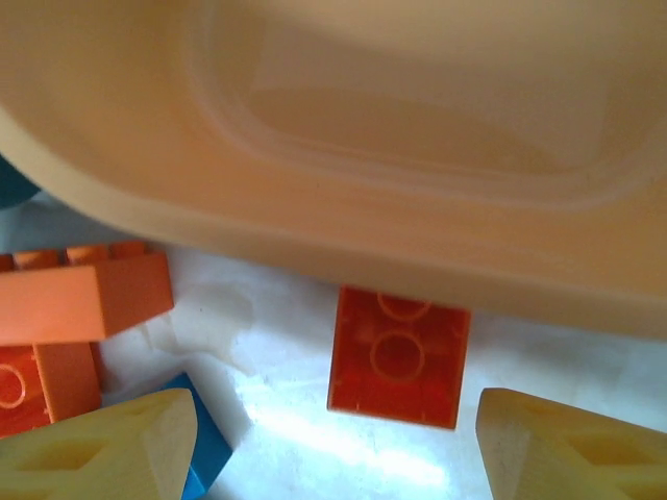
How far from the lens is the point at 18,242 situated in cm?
13.7

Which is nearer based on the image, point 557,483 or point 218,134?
point 557,483

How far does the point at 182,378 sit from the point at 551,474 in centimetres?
10.7

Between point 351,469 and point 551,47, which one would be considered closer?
point 551,47

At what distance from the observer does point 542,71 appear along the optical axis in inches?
4.11

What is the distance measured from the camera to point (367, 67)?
111 mm

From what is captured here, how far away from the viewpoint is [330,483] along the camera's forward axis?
0.130 metres

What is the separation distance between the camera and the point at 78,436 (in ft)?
0.230

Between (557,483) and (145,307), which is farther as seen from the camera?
(145,307)

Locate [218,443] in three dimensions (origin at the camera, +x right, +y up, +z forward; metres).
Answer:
(-0.037, -0.060, 0.130)

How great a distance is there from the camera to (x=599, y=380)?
114 mm

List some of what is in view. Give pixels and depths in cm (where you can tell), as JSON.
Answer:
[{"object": "blue brick", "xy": [199, 448]}, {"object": "upturned orange-red brick", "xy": [398, 356], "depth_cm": 10.1}, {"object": "orange brick", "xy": [83, 297], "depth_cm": 10.0}]

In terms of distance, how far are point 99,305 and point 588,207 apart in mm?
124

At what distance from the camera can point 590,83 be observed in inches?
4.04

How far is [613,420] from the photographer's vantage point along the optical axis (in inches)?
2.88

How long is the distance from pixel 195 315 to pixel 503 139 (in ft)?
0.343

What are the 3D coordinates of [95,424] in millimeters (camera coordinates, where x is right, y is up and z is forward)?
(-43, -31, 73)

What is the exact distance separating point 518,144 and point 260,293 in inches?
3.32
